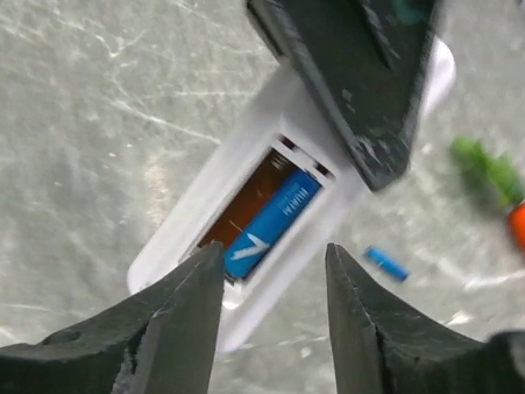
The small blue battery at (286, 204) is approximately 1.0 centimeters in width.
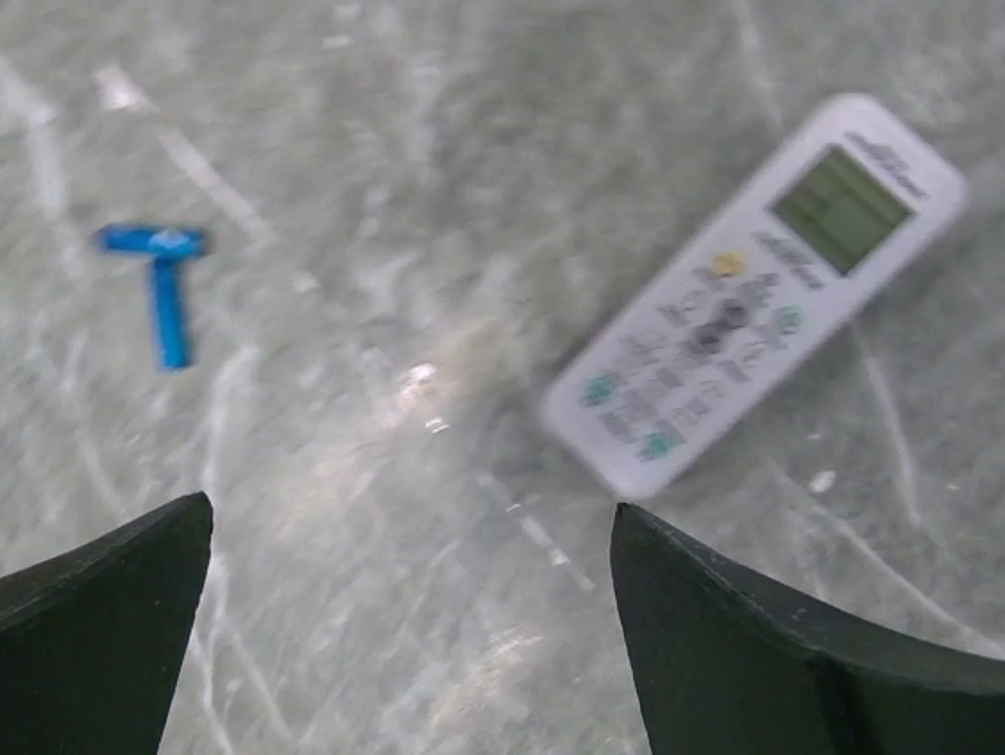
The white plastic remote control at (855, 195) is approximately 4.8 centimeters in width.
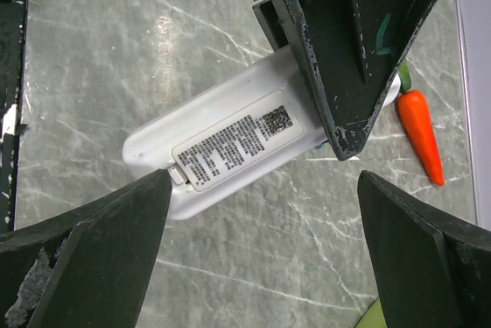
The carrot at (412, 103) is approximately 4.0 centimeters in width.
